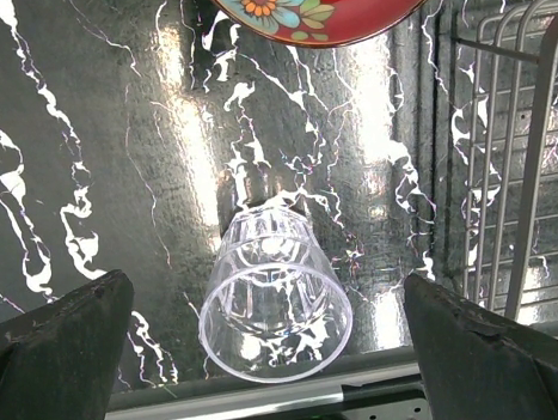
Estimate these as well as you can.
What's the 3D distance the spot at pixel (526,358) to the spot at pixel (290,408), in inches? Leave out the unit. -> 14.3
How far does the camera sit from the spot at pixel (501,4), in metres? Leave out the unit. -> 0.272
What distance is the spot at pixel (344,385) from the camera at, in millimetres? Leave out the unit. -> 411
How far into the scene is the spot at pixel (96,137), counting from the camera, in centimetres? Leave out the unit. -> 28.9
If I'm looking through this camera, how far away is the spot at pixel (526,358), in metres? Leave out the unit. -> 0.081
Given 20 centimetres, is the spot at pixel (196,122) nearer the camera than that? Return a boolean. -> false
